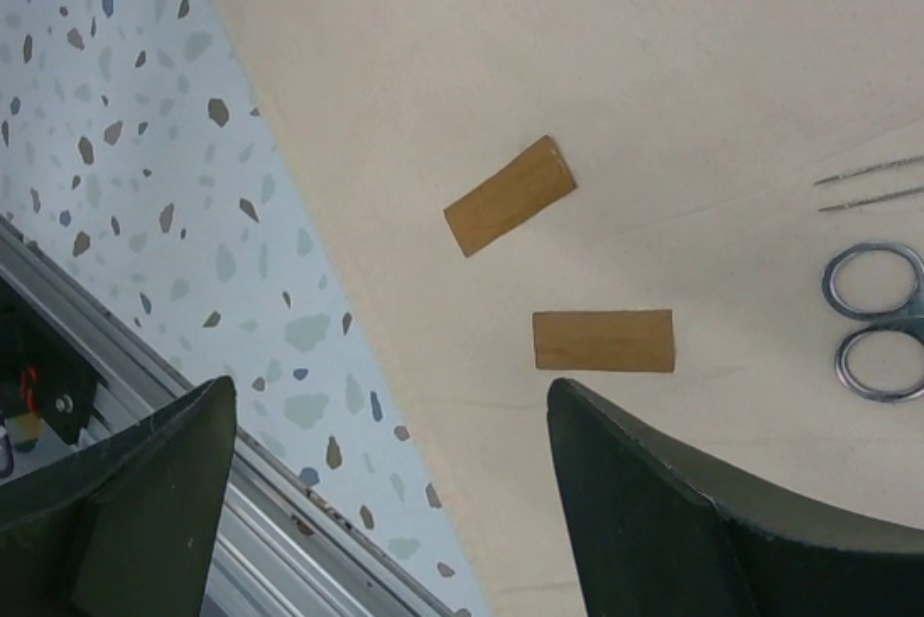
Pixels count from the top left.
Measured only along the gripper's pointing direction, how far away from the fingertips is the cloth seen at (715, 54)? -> Approximately 137 mm
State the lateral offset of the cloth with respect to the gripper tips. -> Right by 113 mm
